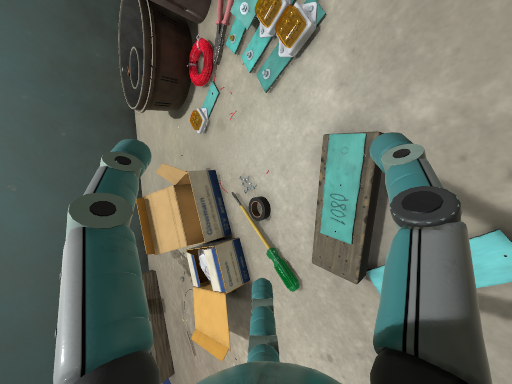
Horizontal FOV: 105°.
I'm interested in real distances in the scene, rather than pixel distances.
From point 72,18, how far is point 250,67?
1.175 m

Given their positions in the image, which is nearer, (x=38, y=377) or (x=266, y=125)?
(x=266, y=125)

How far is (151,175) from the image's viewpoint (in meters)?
1.075

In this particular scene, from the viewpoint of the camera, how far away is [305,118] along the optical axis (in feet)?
1.127

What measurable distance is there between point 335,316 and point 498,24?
417 millimetres

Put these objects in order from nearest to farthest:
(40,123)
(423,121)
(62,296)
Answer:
(62,296), (423,121), (40,123)

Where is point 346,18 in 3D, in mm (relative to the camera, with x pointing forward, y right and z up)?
(278, 128, 245)

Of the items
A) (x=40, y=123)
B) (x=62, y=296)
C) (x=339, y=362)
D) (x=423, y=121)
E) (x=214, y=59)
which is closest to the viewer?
(x=62, y=296)

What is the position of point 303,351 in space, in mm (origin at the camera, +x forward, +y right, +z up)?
(409, 99, -331)

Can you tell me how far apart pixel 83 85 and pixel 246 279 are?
1.264 metres

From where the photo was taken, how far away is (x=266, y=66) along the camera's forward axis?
38.3cm

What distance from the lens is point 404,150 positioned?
0.292 feet

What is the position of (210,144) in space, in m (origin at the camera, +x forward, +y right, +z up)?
(0.586, -0.135, 0.141)

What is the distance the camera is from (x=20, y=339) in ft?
3.309

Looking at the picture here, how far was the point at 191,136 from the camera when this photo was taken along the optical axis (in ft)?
2.201

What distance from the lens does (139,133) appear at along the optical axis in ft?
3.797

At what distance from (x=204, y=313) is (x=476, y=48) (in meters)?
0.689

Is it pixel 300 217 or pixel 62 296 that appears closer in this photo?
pixel 62 296

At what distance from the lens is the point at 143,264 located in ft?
4.451

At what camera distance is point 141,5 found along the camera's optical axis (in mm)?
491

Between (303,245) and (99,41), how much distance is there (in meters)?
1.425

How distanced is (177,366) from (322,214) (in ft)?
4.567

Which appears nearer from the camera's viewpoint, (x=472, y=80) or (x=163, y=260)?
(x=472, y=80)
